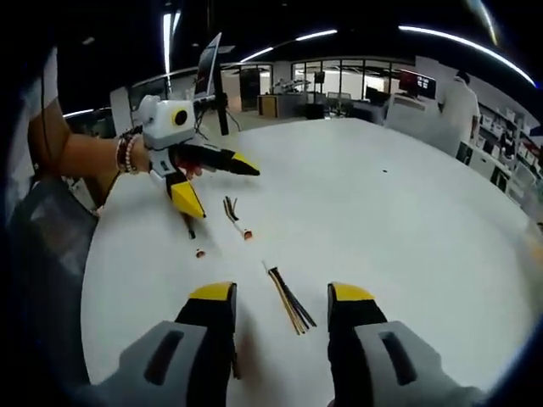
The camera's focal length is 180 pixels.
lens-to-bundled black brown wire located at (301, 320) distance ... 0.124 meters.
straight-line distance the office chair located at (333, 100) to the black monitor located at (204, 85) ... 5.193 meters.
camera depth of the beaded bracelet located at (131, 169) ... 0.211 meters.
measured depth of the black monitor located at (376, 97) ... 3.491 meters.
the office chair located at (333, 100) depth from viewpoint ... 4.505 meters.
